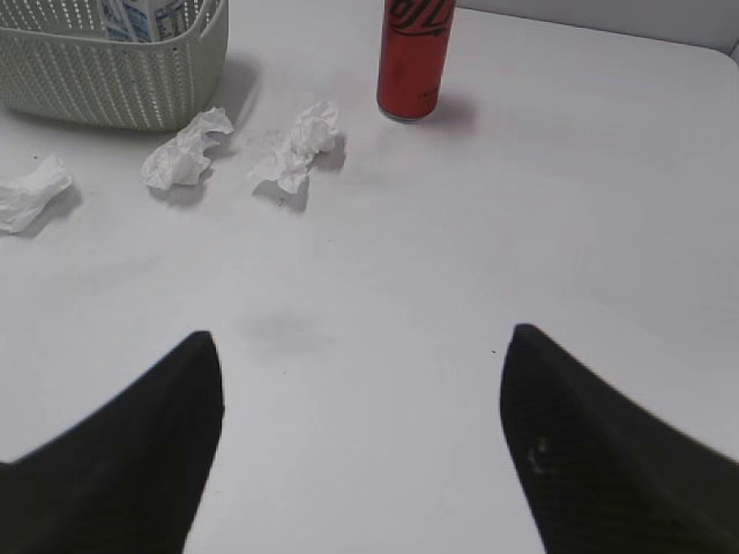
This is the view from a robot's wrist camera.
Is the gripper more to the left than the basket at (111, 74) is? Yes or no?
no

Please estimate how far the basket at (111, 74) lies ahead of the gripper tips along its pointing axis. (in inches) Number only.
13.0

